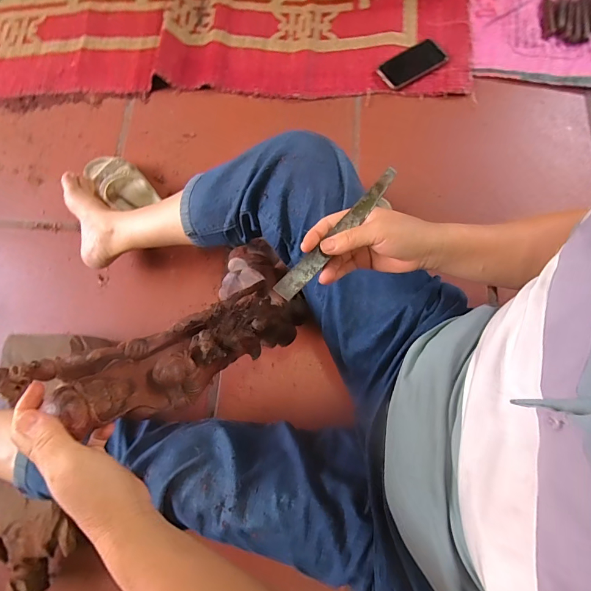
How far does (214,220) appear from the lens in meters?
0.50

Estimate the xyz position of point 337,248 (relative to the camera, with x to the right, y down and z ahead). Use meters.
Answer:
(0.041, -0.046, 0.335)

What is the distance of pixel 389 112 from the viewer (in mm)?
752

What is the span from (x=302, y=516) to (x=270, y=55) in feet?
2.96

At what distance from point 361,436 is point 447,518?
0.504 ft

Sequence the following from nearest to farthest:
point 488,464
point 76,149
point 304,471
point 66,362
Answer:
point 488,464 < point 66,362 < point 304,471 < point 76,149

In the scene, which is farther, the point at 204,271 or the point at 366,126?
the point at 366,126

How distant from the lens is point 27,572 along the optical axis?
49.3 centimetres

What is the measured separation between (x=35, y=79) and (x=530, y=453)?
3.581 ft

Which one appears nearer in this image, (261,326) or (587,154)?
(261,326)

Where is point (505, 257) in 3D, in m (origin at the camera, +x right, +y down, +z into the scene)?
(0.214, -0.038, 0.348)

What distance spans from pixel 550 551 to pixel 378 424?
0.21 meters

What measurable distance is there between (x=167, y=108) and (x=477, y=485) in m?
0.85

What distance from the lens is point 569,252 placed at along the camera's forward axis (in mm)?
249

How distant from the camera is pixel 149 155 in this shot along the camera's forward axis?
0.73m

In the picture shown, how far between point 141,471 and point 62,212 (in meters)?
0.56

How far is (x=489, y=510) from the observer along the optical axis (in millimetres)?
216

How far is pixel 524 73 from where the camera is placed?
0.75 m

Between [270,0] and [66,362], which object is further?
[270,0]

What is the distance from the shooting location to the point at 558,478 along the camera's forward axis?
0.19m

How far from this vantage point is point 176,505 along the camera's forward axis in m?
0.41

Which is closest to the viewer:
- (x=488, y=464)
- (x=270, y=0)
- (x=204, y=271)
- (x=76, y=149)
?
(x=488, y=464)

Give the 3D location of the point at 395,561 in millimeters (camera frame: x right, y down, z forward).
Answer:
(104, 278, 357)
